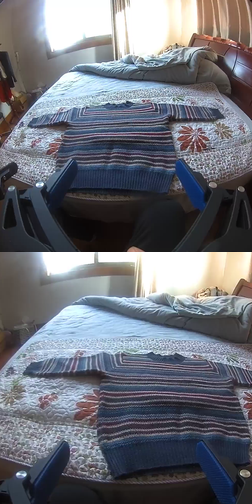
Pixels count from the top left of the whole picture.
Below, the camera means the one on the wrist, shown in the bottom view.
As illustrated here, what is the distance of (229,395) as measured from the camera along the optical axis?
480 millimetres

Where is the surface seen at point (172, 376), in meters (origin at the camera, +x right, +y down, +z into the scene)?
(0.171, -0.006, 0.567)

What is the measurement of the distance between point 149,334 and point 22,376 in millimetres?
744

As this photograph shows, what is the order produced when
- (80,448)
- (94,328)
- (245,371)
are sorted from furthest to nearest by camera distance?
(94,328), (245,371), (80,448)

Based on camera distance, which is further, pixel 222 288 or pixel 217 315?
pixel 222 288

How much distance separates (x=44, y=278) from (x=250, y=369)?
236.3 cm

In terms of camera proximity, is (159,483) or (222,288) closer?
(159,483)

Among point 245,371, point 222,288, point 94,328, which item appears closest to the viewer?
point 245,371

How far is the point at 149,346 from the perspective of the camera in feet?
2.628

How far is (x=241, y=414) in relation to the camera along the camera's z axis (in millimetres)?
417

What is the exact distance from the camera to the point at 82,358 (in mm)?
666

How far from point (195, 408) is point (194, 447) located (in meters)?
0.136

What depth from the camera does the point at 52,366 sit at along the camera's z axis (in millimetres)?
618

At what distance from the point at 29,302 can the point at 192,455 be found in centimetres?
242.3

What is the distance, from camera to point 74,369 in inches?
23.53

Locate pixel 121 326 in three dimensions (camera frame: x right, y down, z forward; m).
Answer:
(-0.036, -0.359, 1.056)

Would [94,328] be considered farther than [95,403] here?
Yes

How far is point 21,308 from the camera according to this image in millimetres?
1742

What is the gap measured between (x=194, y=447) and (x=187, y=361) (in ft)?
1.380

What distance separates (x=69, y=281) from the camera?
1.678 m

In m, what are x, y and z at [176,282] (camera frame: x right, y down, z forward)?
(0.605, -1.222, 1.653)

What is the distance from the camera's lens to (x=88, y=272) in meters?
1.647

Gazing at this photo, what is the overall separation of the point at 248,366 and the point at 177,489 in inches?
28.81
